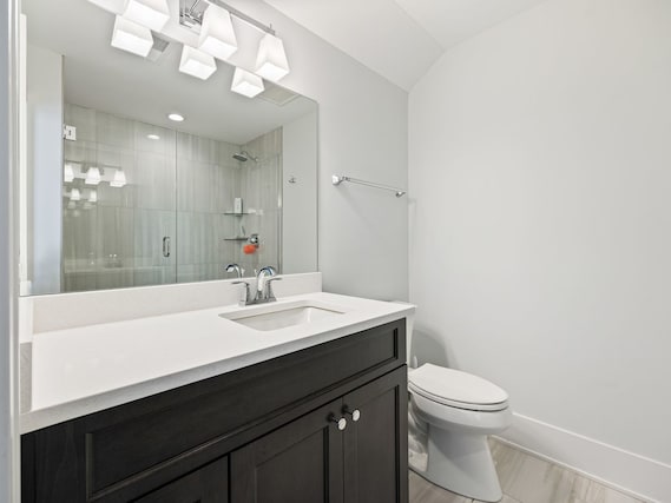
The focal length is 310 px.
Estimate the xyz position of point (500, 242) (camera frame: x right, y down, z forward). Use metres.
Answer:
(0.94, -0.05, 1.81)

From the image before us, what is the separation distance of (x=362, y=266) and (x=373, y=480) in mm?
1071

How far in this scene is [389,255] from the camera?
2.06m

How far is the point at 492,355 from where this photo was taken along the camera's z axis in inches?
72.9

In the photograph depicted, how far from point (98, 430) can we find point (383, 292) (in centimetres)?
164

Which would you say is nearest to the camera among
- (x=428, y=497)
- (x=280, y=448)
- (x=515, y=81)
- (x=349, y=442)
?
(x=280, y=448)

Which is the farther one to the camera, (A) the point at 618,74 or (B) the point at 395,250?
(B) the point at 395,250

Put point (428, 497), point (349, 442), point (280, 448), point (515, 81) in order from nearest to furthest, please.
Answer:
point (280, 448)
point (349, 442)
point (428, 497)
point (515, 81)

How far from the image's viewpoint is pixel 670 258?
1.35 m

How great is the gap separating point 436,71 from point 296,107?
1.11m

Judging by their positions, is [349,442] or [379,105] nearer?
[349,442]

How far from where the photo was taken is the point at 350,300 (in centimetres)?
135

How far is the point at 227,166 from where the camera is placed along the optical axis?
129 cm

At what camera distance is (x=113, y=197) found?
1010mm

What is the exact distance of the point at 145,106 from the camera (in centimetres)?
109

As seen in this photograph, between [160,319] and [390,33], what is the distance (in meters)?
1.87

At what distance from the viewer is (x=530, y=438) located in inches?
66.8

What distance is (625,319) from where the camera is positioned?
4.77 ft

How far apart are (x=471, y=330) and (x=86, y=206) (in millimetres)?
1973

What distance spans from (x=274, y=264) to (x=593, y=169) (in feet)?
5.22

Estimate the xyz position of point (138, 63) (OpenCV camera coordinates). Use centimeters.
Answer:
(-69, -66, 108)

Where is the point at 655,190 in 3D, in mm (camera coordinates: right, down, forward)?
(1385, -266, 1383)

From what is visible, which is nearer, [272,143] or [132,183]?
[132,183]
